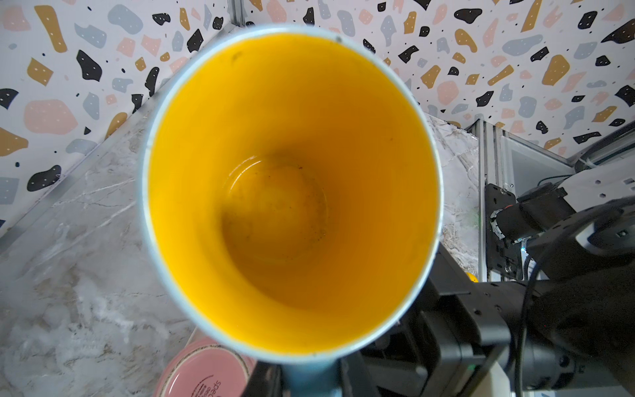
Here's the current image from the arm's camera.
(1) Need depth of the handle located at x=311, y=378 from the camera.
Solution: 7.2 cm.
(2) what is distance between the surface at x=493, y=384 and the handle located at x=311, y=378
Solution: 8.8 cm.
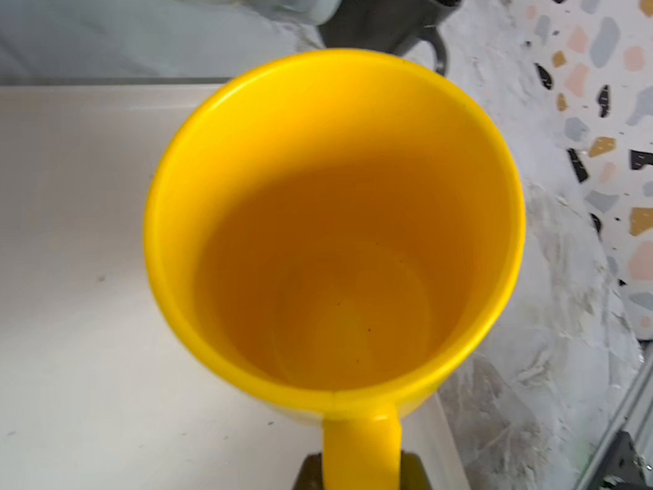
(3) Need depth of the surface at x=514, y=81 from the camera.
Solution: 53.5 cm.
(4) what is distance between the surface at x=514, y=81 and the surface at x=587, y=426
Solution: 41.3 cm.
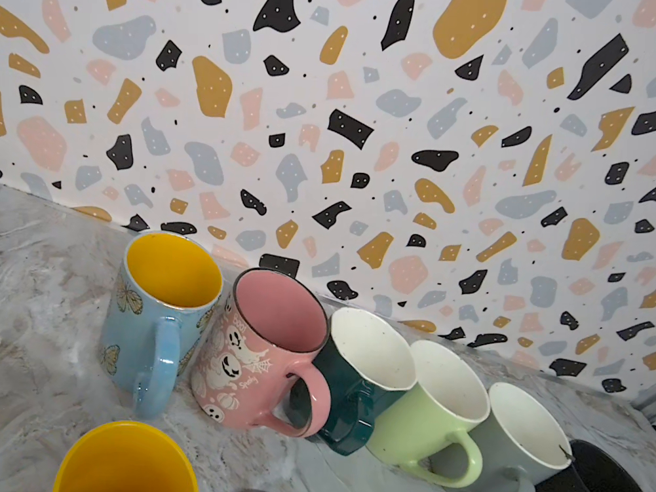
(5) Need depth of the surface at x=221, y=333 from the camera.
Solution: 35.0 cm.
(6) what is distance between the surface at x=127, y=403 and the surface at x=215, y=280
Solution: 13.0 cm.
